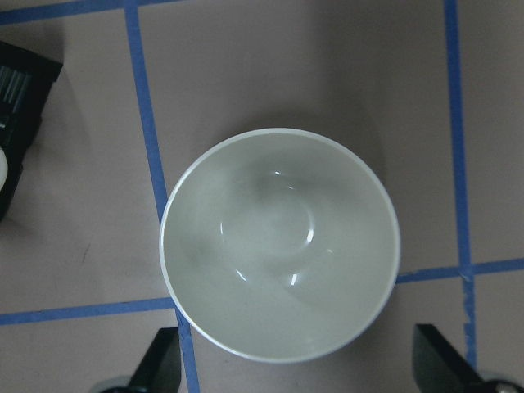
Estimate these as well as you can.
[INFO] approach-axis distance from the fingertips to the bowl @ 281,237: 15.1 cm
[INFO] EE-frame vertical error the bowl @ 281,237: up: 0.8 cm
